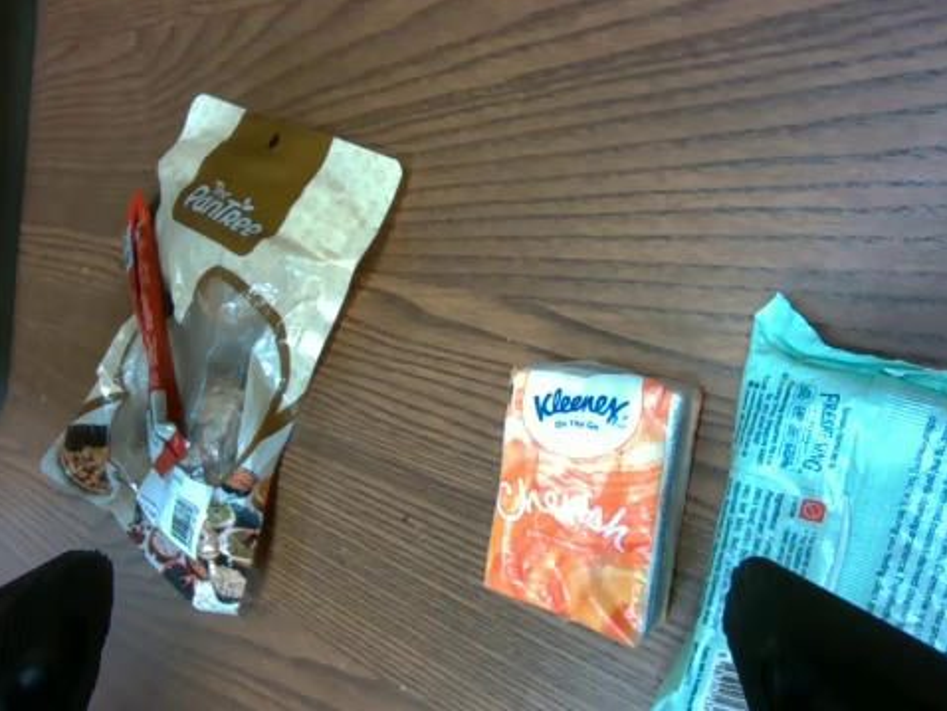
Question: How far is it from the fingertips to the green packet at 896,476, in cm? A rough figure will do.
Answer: 11 centimetres from the fingertips.

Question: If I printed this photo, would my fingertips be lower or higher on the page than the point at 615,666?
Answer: The fingertips are higher in the photo.

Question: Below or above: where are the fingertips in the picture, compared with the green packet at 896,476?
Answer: The fingertips appear below the green packet at 896,476 in the picture.

